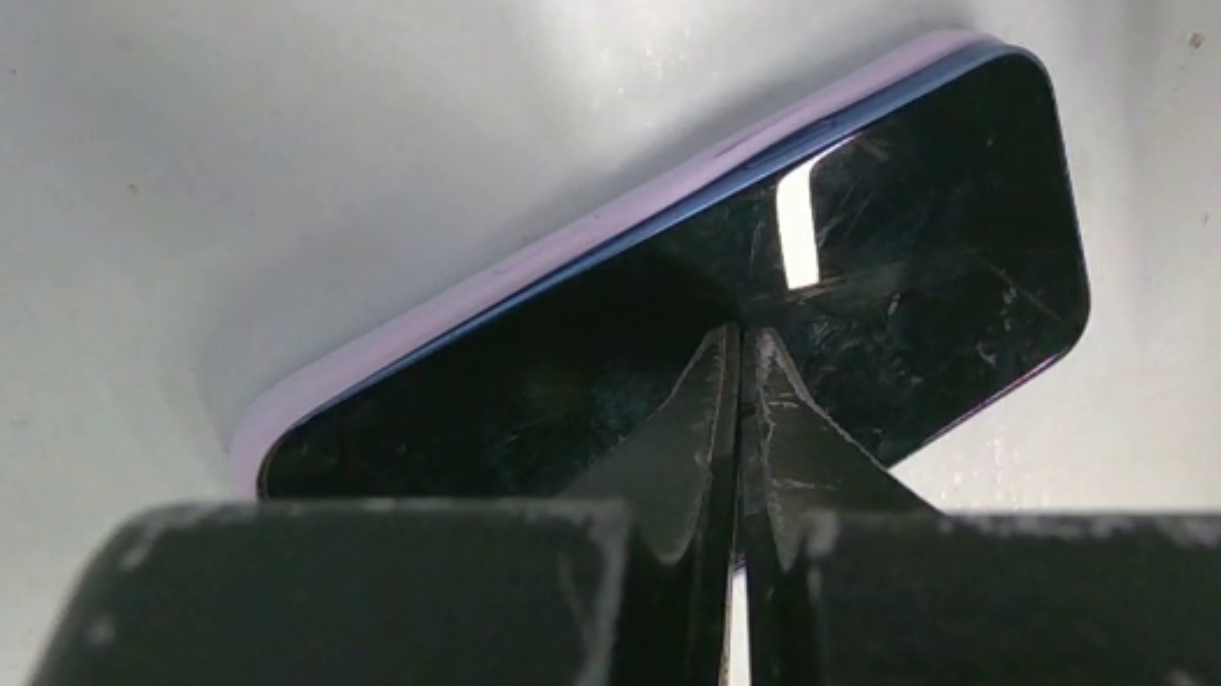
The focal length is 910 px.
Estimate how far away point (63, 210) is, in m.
0.114
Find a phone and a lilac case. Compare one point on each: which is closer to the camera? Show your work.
Phone: pixel (903, 201), depth ≈ 15.4 cm
Lilac case: pixel (308, 391), depth ≈ 12.9 cm
Depths: 12.9 < 15.4
Answer: lilac case
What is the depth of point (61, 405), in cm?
12.0
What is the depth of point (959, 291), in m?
0.165
